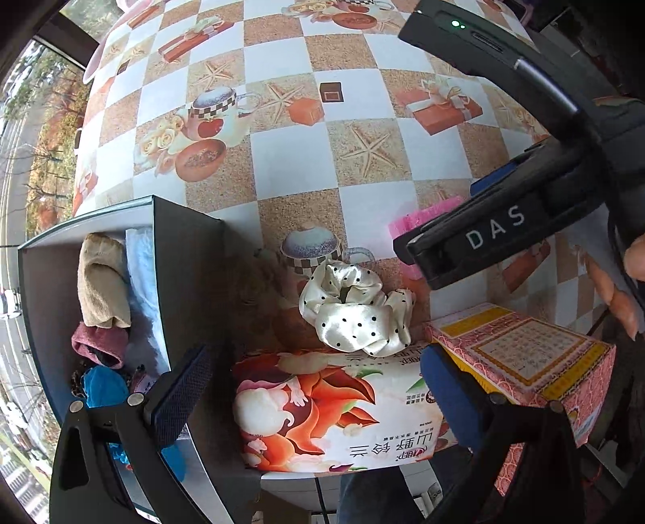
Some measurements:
* **depth of pixel <185, 204>:** 0.190 metres.
* **pixel <238, 288> z-depth:** 0.196 metres.
* **pixel <467, 420> camera distance:** 0.062 metres.
